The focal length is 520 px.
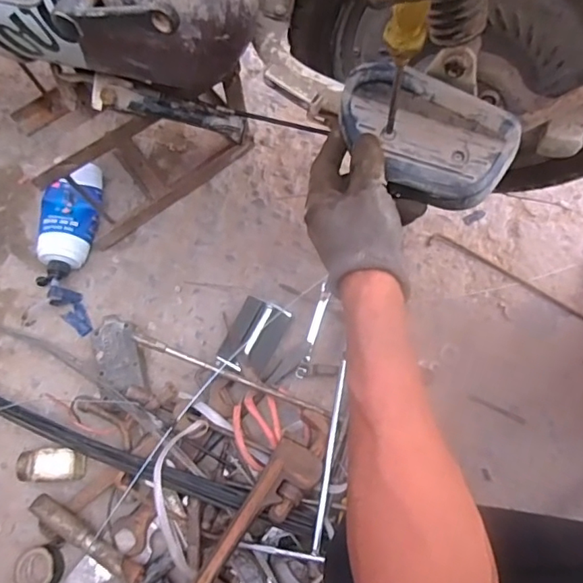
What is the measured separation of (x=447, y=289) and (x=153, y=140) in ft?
1.696

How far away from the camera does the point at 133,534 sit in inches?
24.89

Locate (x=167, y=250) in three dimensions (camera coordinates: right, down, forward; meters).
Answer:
(-0.186, -0.061, 0.775)

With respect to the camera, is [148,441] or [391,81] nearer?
[391,81]

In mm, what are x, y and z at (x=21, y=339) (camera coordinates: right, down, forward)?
(-385, 68, 739)

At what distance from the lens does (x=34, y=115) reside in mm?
851

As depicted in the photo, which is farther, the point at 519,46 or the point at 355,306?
the point at 519,46

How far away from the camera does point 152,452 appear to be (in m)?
0.631

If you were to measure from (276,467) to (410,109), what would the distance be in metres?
0.421

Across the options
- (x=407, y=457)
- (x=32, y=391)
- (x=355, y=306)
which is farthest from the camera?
(x=32, y=391)

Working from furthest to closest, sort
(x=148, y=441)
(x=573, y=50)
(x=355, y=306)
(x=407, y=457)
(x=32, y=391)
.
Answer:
(x=32, y=391) → (x=148, y=441) → (x=573, y=50) → (x=355, y=306) → (x=407, y=457)

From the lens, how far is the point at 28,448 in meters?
0.681

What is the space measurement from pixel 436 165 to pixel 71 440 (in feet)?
1.791

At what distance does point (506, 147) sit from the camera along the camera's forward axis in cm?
41.7

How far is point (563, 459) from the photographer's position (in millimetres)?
673

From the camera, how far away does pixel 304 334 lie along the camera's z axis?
28.31 inches

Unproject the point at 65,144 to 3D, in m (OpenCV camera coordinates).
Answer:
(-0.262, -0.170, 0.599)

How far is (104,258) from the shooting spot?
0.770 meters

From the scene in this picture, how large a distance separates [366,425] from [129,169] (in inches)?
24.16

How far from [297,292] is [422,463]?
0.425m

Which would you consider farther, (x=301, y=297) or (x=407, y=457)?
(x=301, y=297)

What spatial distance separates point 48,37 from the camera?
1.632 ft

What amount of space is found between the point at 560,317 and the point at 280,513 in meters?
0.463
